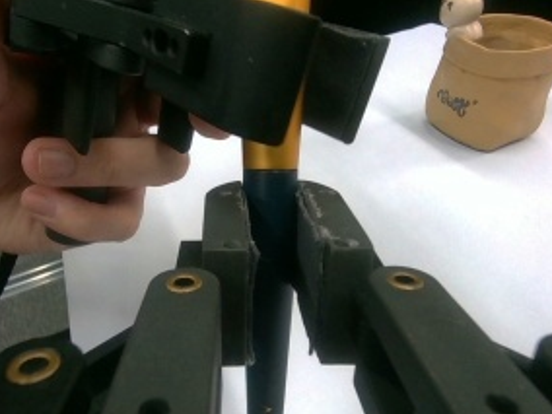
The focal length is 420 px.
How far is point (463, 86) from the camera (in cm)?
30.6
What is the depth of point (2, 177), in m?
0.179
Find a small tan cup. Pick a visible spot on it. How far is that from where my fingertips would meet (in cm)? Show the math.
Where the fingertips would meet: at (271, 255), depth: about 11.2 cm
Small tan cup: at (498, 70), depth: about 28.3 cm
Ahead = object depth - fingertip depth = 28.3 - 11.2 = 17.1 cm
Right of the fingertips: about 16.7 cm
Down from the fingertips: about -11.4 cm
Total distance = sqrt(ahead^2 + right^2 + down^2) = sqrt(17.1^2 + 16.7^2 + (-11.4)^2) = 26.5 cm
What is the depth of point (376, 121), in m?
0.379
